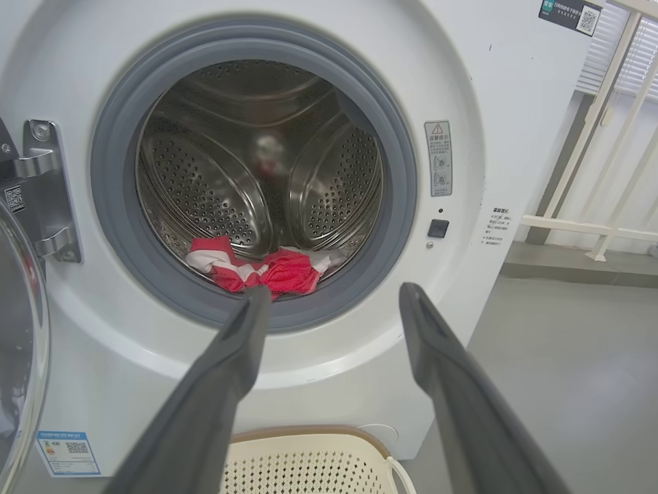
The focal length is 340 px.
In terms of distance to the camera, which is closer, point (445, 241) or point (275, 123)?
point (445, 241)

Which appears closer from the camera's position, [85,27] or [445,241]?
[85,27]

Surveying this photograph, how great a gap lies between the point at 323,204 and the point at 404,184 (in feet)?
1.126

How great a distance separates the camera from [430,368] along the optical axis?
0.079 metres

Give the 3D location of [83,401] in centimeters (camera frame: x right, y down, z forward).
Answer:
(-31.0, 19.4, 41.7)

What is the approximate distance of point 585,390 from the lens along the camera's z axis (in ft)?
2.774

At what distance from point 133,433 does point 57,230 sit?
0.304 metres

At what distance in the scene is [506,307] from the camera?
115.4cm

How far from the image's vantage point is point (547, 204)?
1454 millimetres

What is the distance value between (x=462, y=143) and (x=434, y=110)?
0.048 meters

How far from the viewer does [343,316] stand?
0.443 meters

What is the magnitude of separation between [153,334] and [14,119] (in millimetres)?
259

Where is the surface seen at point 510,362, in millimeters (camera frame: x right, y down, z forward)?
(505, 321, 919)

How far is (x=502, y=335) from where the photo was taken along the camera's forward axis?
3.333 feet

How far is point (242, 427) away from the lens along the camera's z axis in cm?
47.5

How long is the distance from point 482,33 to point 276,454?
0.573 m

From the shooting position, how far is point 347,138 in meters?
0.611

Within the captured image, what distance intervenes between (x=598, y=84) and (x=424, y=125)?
1340 mm

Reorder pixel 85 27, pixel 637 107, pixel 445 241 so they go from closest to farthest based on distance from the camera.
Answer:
pixel 85 27, pixel 445 241, pixel 637 107

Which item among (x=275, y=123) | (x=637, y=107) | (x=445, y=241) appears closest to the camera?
(x=445, y=241)

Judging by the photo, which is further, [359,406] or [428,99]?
[359,406]

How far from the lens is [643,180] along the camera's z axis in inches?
55.71

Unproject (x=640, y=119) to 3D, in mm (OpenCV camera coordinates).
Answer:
(1264, -516, 1273)
